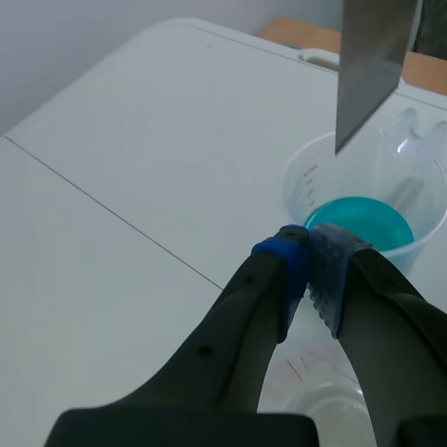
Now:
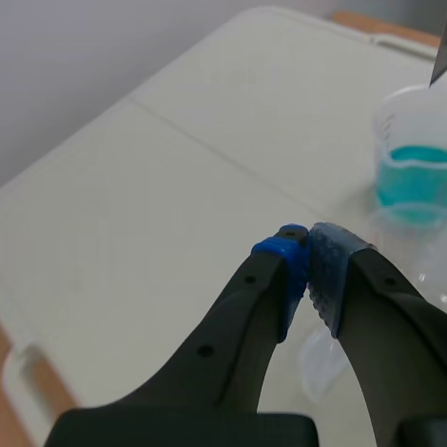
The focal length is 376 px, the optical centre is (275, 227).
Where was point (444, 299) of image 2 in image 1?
hidden
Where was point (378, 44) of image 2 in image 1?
[308, 61]
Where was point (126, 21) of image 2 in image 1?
[7, 38]
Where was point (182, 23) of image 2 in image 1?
[85, 38]
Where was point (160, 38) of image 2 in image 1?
[58, 57]
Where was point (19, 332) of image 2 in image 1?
out of view
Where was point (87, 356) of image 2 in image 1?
out of view
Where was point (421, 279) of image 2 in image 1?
hidden
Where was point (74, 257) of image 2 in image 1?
out of view
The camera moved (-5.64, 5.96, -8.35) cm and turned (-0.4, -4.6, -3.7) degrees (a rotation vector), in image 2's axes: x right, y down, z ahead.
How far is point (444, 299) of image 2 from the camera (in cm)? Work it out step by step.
Same point in image 1: hidden, so can't triangulate
Depth: about 30.1 cm
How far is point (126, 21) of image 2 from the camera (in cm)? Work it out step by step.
Same point in image 1: (7, 38)
Lens distortion: small
Without the rotation = (7, 38) rotated by (0.4, 4.6, 3.7) degrees = (61, 29)
Shift in x = 61 - 126 = -65 px
Pixels from centre = 61 - 275 = -214 px
Depth = (focal length * move right - pixels from centre * move ahead) / shift = (376 * (-5.64) - (-214) * (-8.35)) / (-65) = (-2120.64 - 1786.9) / (-65) = -3907.54 / (-65) = 60.1 cm
